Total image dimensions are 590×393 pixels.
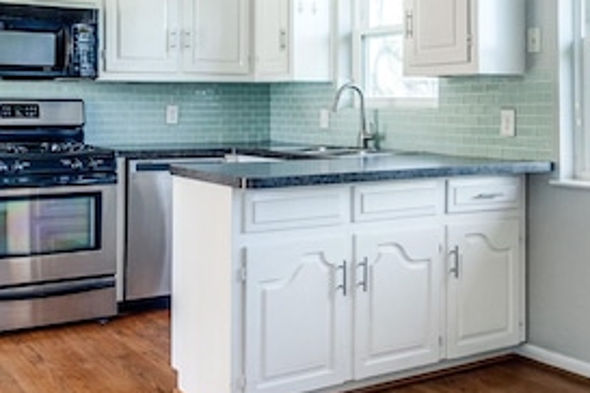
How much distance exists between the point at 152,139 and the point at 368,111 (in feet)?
4.59

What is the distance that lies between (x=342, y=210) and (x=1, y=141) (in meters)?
2.36

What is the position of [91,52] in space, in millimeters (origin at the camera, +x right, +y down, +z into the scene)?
(-1137, -805, 4575)

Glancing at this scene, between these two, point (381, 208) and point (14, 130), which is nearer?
point (381, 208)

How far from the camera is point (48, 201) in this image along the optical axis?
14.1ft

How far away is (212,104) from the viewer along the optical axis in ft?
17.9

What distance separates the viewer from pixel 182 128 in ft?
17.5

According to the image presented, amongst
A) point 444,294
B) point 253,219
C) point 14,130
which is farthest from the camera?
point 14,130

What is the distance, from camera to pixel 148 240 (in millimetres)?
4701

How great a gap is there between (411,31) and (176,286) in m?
1.63

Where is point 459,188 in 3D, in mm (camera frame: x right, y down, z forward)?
(692, -38, 3556)

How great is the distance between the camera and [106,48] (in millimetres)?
4705

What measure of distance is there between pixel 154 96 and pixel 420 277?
2.43 m

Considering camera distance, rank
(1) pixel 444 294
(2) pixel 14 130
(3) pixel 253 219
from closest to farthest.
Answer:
(3) pixel 253 219, (1) pixel 444 294, (2) pixel 14 130

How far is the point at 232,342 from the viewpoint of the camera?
2999 millimetres

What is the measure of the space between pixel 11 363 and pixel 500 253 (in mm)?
2230

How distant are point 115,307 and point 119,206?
55 cm

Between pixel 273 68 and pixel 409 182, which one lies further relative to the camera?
pixel 273 68

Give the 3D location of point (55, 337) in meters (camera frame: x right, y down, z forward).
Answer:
(-1.20, 0.70, 4.22)

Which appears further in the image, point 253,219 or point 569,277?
point 569,277

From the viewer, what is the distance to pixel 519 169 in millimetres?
3631

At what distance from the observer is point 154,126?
5.22m

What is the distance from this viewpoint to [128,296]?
15.3ft
